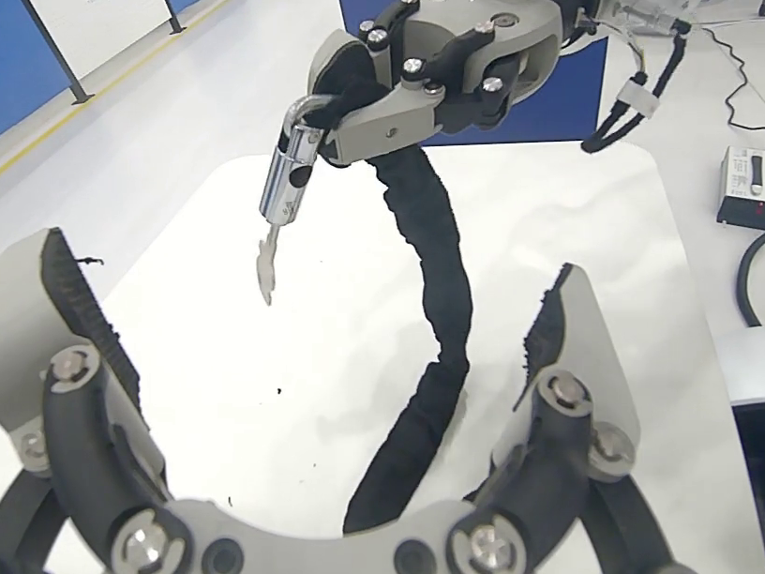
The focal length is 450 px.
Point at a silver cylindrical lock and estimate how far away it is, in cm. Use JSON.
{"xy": [291, 167], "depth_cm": 19.0}
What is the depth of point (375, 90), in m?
0.19
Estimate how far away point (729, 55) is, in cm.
169.8
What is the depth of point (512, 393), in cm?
33.1
